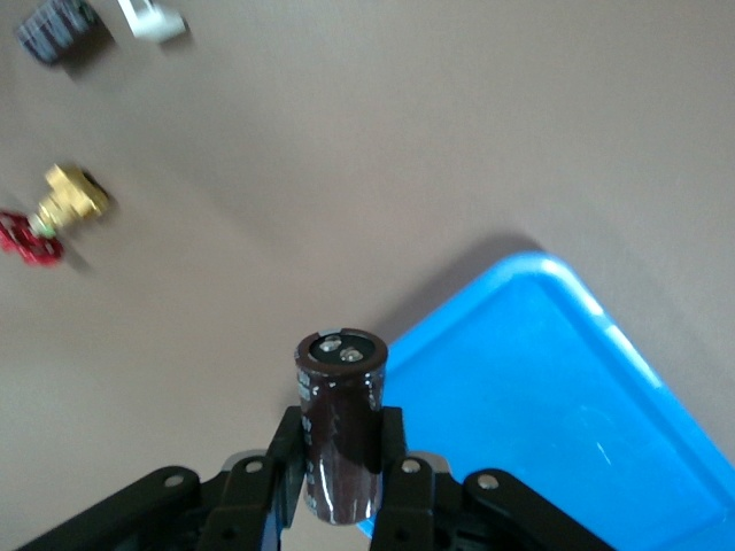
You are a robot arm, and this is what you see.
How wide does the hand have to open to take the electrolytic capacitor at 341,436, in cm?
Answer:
2.4 cm.
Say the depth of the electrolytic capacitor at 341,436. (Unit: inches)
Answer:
5.4 in.
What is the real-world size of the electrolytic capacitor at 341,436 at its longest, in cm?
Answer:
6.5 cm.
